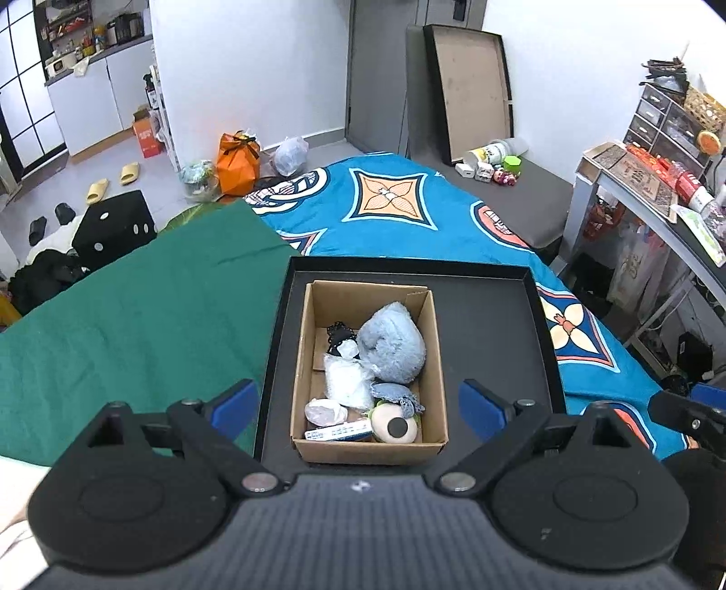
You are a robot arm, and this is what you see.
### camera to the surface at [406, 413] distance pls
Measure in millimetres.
Approximately 365 mm.

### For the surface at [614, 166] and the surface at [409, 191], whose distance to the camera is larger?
The surface at [409, 191].

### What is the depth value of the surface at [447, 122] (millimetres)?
Approximately 788 mm.

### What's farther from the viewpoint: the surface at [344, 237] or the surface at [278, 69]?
The surface at [278, 69].

